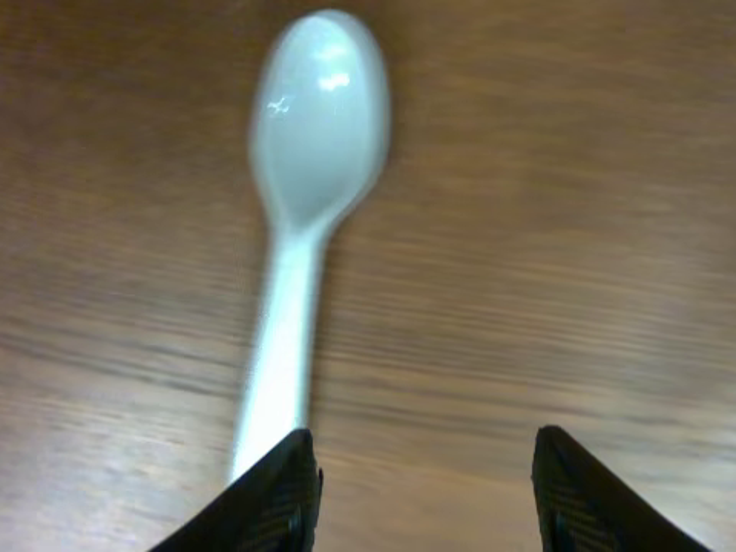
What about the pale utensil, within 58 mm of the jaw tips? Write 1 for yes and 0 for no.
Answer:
0
